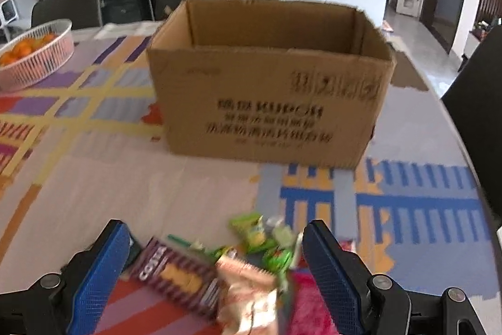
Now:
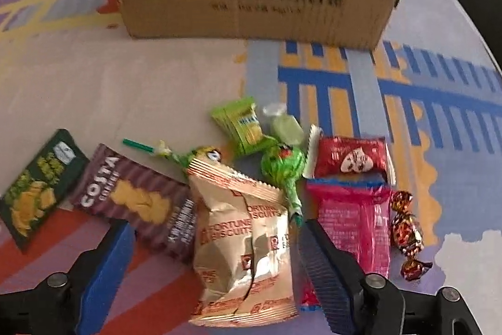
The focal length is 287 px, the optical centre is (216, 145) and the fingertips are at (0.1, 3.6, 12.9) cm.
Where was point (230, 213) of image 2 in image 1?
[241, 289]
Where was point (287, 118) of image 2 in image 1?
[283, 227]
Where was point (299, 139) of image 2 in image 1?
[289, 242]
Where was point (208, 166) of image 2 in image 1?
[228, 259]
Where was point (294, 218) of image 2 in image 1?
[281, 294]
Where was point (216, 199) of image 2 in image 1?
[232, 280]
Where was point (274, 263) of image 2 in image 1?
[266, 319]
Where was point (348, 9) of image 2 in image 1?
[334, 144]
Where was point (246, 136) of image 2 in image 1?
[254, 239]
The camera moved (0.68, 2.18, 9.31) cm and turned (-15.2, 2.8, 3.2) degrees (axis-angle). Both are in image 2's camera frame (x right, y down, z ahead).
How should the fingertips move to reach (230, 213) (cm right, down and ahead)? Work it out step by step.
Match in image 1: (241, 289)
Lens distortion: too large to triangulate
Depth ≈ 12.5 cm
Right of the camera = (x − centre x) × depth / focal length = (230 − 216) × 12.5 / 287 = 0.6 cm
Down from the camera = (y − centre y) × depth / focal length = (213 − 145) × 12.5 / 287 = 3.0 cm
From the fingertips = (right, down, depth) − fingertips = (0.6, 3.0, 12.5) − (0.1, 3.6, 12.9) = (0.5, -0.6, -0.4) cm
Between the fingers? yes
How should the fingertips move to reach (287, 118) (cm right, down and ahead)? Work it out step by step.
Match in image 1: (283, 227)
Lens distortion: too large to triangulate
Depth ≈ 18.6 cm
Right of the camera = (x − centre x) × depth / focal length = (287 − 216) × 18.6 / 287 = 4.6 cm
Down from the camera = (y − centre y) × depth / focal length = (118 − 145) × 18.6 / 287 = -1.7 cm
From the fingertips = (right, down, depth) − fingertips = (4.6, -1.7, 18.6) − (0.1, 3.6, 12.9) = (4.5, -5.3, 5.7) cm
Between the fingers? no
